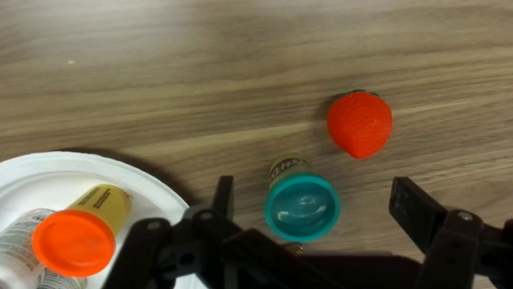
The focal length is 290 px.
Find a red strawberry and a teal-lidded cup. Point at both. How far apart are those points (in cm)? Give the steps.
Red strawberry: at (358, 112), depth ≈ 19.2 cm
Teal-lidded cup: at (301, 210), depth ≈ 20.0 cm
Gap across the image ≈ 7.4 cm
Depth gap = 20.0 − 19.2 = 0.8 cm
Total distance = √(gap across the image² + depth gap²) = √(7.4² + 0.8²) = 7.4 cm
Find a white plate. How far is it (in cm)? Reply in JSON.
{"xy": [45, 178], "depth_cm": 22.7}
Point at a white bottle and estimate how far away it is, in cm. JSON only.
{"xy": [22, 269], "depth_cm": 20.1}
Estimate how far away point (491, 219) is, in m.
0.271
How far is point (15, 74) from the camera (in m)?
0.211
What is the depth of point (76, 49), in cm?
20.7
